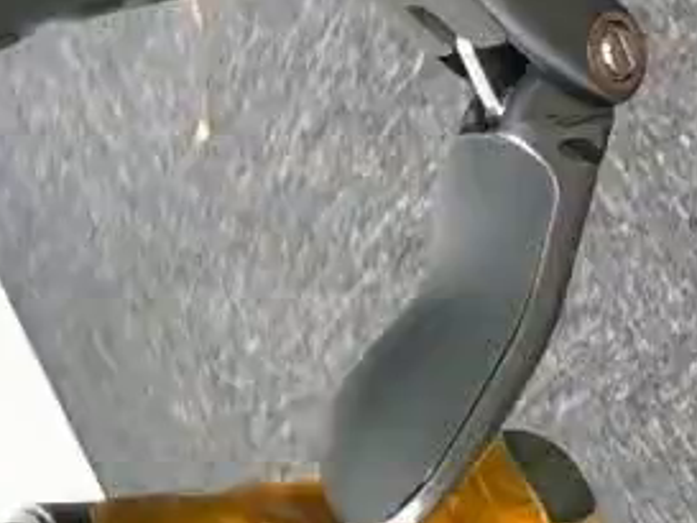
Q1. Work out how far point (x=292, y=404) is from the camera's viewpoint.
a) 1.025 meters b) 1.559 meters c) 2.369 meters
A1. a

Q2. Work out how far point (x=394, y=57) is from the camera's viewpoint.
a) 0.496 meters b) 0.855 meters
A2. b

Q3. Work out how far point (x=241, y=322) is from the camera's viewpoint.
a) 1.972 meters b) 3.655 meters c) 1.064 meters
A3. c

Q4. Is point (x=693, y=16) more in the foreground than point (x=118, y=113)?
a) No b) Yes
A4. b

Q5. In three-dimensional space, how far apart are point (x=292, y=404) and point (x=394, y=57)?
a) 0.719 meters b) 0.164 meters c) 0.344 meters
A5. c

